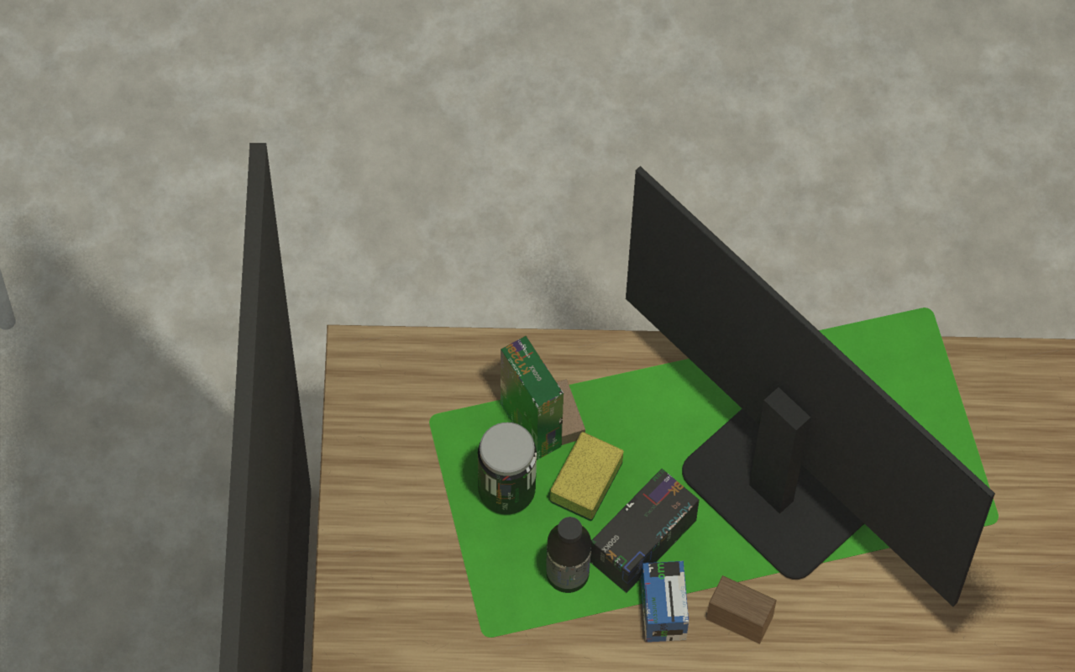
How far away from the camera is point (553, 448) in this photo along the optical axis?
4.455 meters

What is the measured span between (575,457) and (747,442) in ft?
0.744

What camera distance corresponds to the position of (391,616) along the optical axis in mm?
4370

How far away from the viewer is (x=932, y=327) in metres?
4.547

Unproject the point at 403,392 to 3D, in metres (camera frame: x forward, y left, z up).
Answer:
(4.501, 0.174, -0.074)

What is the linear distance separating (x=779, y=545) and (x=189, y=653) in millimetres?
1015

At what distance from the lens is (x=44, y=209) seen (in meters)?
5.283

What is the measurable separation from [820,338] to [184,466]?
1.405m

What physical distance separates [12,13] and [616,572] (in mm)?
1629

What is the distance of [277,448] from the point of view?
4.385 metres

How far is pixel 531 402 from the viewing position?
14.201ft

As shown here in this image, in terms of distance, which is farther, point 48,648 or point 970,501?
point 48,648

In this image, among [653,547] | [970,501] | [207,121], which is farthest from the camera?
[207,121]

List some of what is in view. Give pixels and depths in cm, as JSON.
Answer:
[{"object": "bottle", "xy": [568, 555], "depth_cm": 428.0}, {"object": "box", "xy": [532, 396], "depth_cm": 431.1}]

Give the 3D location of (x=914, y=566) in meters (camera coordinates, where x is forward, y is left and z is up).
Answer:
(4.255, -0.463, -0.284)

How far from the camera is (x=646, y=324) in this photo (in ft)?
17.101

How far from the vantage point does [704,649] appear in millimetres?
4356

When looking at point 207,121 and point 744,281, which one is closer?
point 744,281
